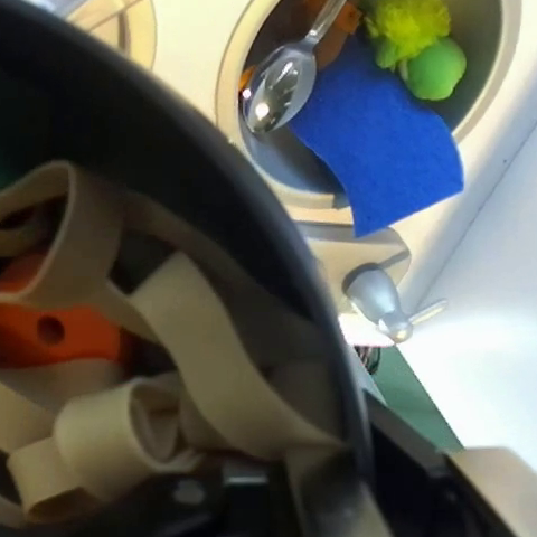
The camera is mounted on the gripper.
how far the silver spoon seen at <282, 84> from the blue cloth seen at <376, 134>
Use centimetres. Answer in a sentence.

Going straight from the silver spoon seen at <282, 84> to the blue cloth seen at <376, 134> covers 6.1 cm.

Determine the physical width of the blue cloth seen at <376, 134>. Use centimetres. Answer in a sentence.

The real-world width of the blue cloth seen at <376, 134> is close to 6.0 cm.

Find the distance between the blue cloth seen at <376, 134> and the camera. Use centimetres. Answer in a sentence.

Measured from the camera, the blue cloth seen at <376, 134> is 44.2 cm away.

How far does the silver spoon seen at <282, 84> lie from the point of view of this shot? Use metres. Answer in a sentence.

From where the picture was taken, the silver spoon seen at <282, 84> is about 0.422 m away.

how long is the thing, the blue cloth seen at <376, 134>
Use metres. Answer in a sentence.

Tip to tip, the blue cloth seen at <376, 134> measures about 0.092 m.

